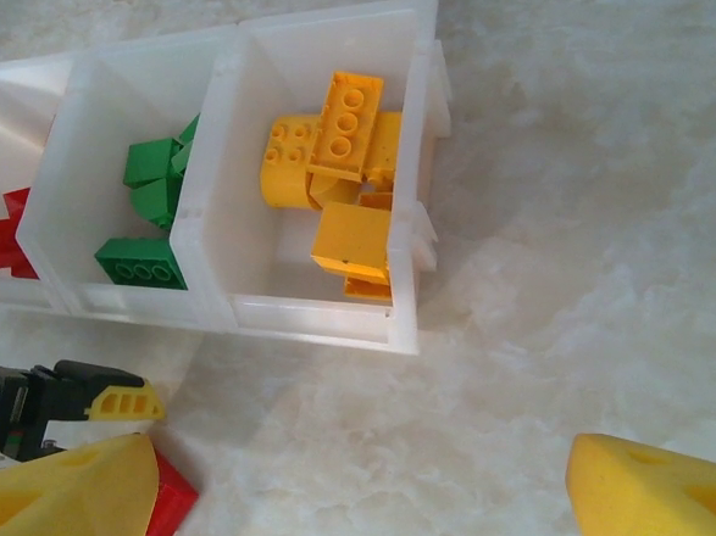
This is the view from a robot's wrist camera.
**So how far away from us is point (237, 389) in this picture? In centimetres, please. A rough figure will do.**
around 31 centimetres

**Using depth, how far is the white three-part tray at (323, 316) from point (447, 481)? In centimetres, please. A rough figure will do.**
around 11 centimetres

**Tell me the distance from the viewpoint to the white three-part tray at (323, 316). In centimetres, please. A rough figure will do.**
around 25 centimetres

